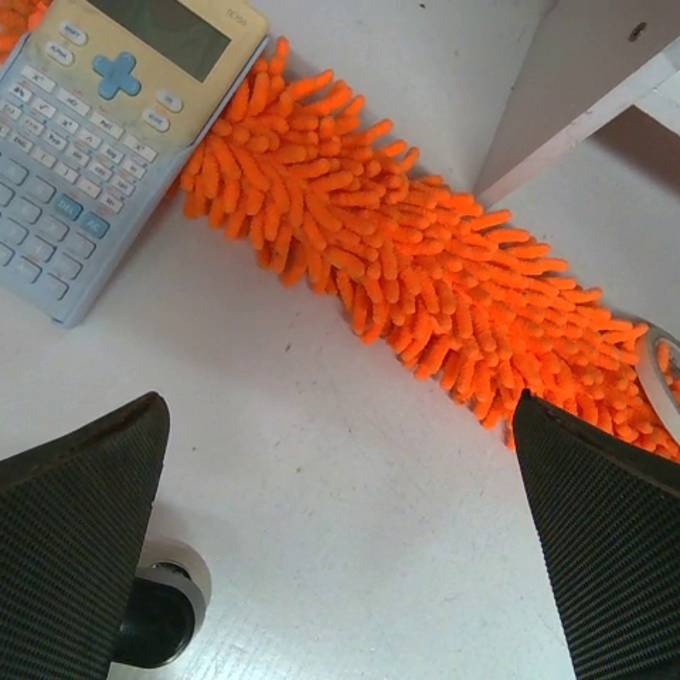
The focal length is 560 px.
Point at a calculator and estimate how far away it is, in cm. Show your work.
Location: (92, 128)
Edge pixels: (3, 67), (173, 180)
Apparent size = sqrt((173 - 3)**2 + (180 - 67)**2) = 204 px
True size ~ 8.2 cm
Distance = focal length * true size / apparent size = 560 * 8.2 / 204 = 22.5 cm
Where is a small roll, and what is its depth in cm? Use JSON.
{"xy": [163, 624], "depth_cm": 19.2}
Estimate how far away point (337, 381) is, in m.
0.285
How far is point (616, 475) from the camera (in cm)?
9.2
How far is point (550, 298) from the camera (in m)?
0.287
